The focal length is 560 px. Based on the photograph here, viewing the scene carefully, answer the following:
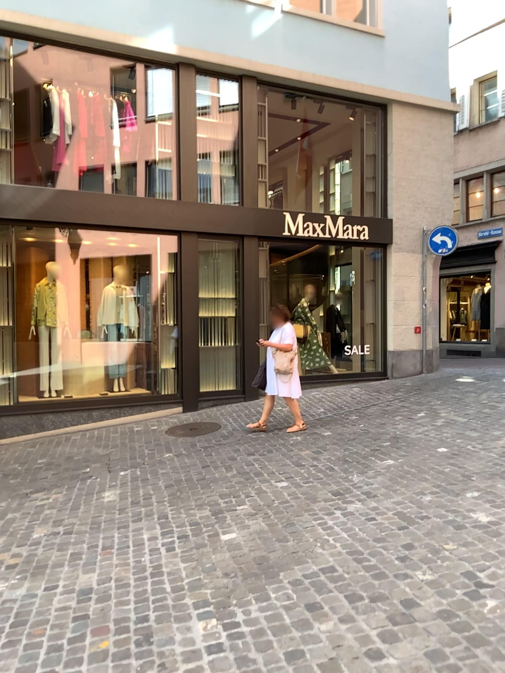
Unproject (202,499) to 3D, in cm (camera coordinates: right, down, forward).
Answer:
(-41, 134, 455)

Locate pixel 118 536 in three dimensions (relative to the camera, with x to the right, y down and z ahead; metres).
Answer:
(-0.94, 1.41, 3.91)

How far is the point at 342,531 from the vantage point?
11.7 ft

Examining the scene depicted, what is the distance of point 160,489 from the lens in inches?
195

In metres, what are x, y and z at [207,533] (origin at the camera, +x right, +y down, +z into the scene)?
(-0.31, 1.35, 3.80)

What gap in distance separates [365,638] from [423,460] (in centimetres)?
271

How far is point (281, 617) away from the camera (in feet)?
8.59

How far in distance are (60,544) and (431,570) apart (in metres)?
2.45

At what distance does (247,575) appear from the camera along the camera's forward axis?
3102 millimetres

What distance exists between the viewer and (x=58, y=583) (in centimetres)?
324

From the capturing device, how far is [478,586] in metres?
2.70

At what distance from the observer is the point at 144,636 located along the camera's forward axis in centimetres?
258

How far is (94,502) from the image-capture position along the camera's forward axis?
4.73 m

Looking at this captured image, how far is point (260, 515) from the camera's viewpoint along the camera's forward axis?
403 centimetres
